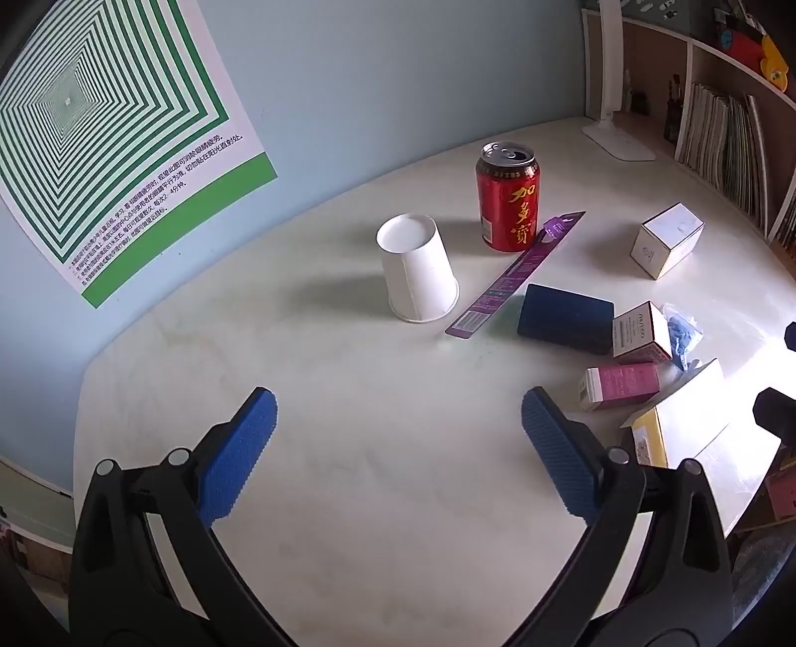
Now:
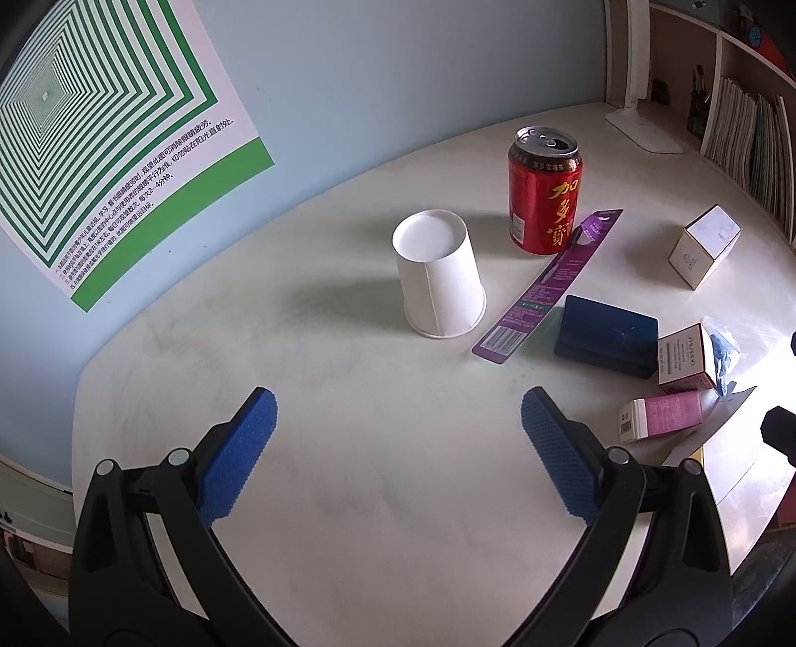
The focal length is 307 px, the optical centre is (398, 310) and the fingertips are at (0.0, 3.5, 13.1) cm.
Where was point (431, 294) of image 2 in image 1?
[408, 283]
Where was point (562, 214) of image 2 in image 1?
[523, 215]
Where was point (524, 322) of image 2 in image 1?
[489, 306]
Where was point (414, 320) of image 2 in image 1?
[397, 309]
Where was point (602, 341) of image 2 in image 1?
[559, 321]
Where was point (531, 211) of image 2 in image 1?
[496, 214]
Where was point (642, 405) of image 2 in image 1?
[596, 374]
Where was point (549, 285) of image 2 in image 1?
[514, 276]
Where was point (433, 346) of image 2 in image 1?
[412, 329]
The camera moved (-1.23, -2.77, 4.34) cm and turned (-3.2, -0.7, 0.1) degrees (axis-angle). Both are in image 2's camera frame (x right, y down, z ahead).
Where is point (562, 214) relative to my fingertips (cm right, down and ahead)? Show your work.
In image 1: (523, 215)
Lens distortion: too large to triangulate
Estimated depth ≈ 22.5 cm
Right of the camera ≈ 14.0 cm
Down from the camera ≈ -8.1 cm
Offset = (right, down, depth) − fingertips = (14.0, -8.1, 22.5) − (0.0, 3.5, 13.1) = (14.0, -11.6, 9.4) cm
Would the fingertips close on that exact spot? no
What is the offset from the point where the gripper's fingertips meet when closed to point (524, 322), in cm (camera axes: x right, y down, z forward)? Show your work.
In image 1: (489, 306)
Lens distortion: small
Without the rotation = (489, 306) rotated by (3.2, 0.7, -0.1) degrees = (493, 289)
Parallax in y = 289 − 322 = -33 px
Pixels from centre = 289 − 310 = -21 px
Depth = (focal length × move down − pixels from centre × move ahead) ÷ parallax = (307 × (-2.77) − (-21) × 4.34) ÷ (-33) = (-850.39 − (-91.14)) ÷ (-33) = -759.25 ÷ (-33) = 23.0 cm
Right of the camera ≈ 10.1 cm
Down from the camera ≈ 1.0 cm
Offset = (right, down, depth) − fingertips = (10.1, 1.0, 23.0) − (0.0, 3.5, 13.1) = (10.1, -2.5, 9.9) cm
Would the fingertips close on that exact spot? no
